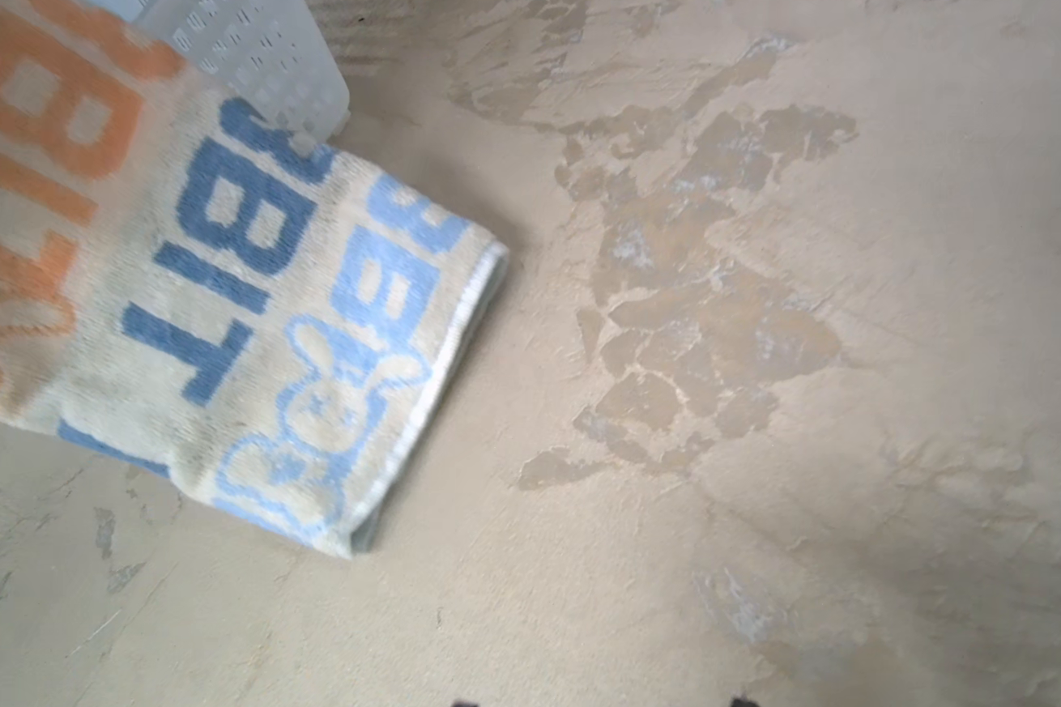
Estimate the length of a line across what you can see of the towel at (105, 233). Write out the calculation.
Real size ≈ 13.6 cm
Edges: (11, 423), (189, 67)
Size in the image = √((189 - 11)² + (423 - 67)²) = 398 px
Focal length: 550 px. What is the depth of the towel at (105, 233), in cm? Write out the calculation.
Depth = focal length × real size / size in the image = 550 × 13.6 / 398 = 18.8 cm
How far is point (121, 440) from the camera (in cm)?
20.4
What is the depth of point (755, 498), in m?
0.164
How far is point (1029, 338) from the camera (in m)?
0.149
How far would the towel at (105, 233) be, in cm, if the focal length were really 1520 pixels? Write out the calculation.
Depth = focal length × real size / size in the image = 1520 × 13.6 / 398 = 51.9 cm
